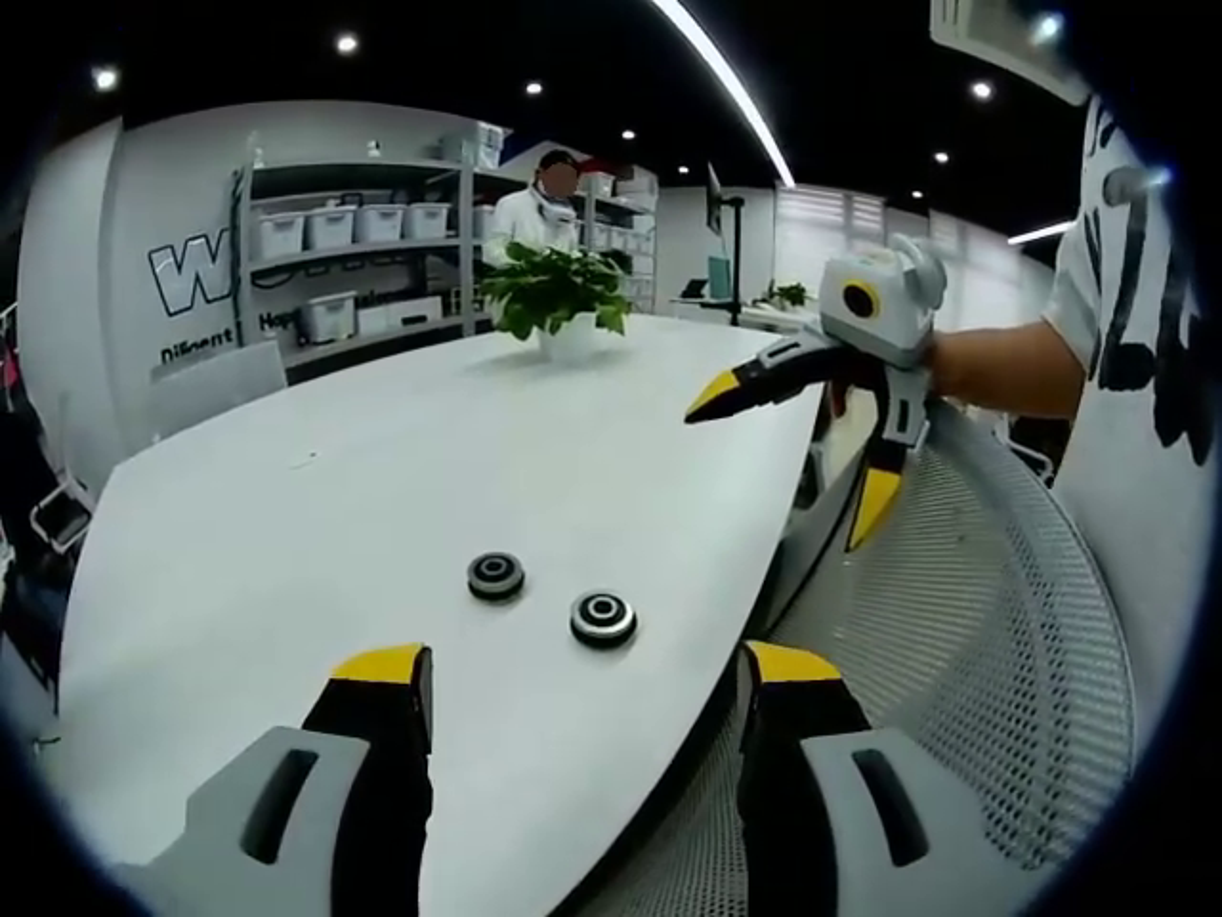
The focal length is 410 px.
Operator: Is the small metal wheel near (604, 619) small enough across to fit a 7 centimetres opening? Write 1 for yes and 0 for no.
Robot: 1
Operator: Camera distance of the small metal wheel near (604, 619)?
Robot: 24.7 centimetres
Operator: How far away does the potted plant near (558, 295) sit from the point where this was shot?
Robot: 86.4 centimetres
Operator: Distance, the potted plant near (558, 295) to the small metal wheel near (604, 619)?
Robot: 79.2 centimetres
